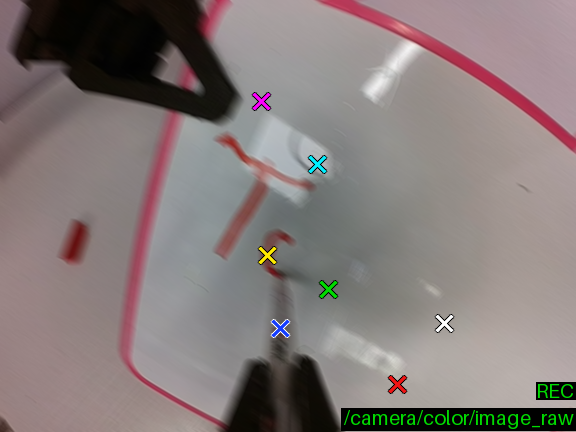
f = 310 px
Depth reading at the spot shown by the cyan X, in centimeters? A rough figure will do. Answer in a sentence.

Its depth is about 14 cm.

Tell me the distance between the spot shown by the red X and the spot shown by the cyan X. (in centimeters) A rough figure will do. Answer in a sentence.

That's roughly 14 cm.

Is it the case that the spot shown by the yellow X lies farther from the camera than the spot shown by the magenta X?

Yes.

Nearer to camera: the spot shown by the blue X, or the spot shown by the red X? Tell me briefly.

Closer: the spot shown by the blue X

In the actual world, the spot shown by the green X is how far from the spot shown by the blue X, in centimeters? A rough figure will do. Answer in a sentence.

I get 5 cm.

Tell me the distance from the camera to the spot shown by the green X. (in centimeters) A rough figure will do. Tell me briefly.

Looks like 16 cm.

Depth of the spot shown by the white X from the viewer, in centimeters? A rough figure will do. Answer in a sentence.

It's about 15 cm away.

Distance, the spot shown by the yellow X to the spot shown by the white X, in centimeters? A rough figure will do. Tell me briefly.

About 11 cm.

